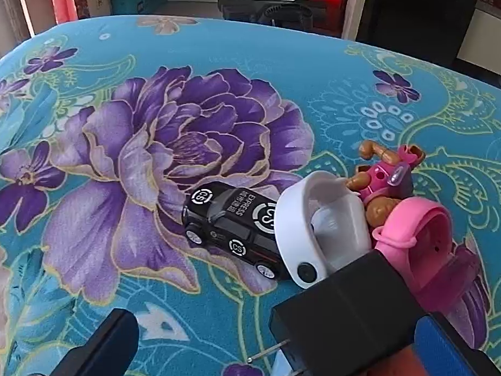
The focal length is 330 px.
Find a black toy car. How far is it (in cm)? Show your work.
Pixel: (227, 217)
Edges: (229, 252), (256, 192)
Size in the image = √((256 − 229)² + (252 − 192)²) = 66 px
True size ≈ 3.4 cm
Distance from the camera = focal length × true size / size in the image = 330 × 3.4 / 66 = 17.0 cm
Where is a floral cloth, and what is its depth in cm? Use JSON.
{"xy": [34, 214], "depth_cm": 17.6}
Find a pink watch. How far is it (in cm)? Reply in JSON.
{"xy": [414, 239], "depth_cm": 13.4}
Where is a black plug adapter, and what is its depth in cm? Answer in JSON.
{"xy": [360, 315], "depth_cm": 11.6}
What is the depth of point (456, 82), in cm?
29.4
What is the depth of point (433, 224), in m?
0.163
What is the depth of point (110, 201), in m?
0.188
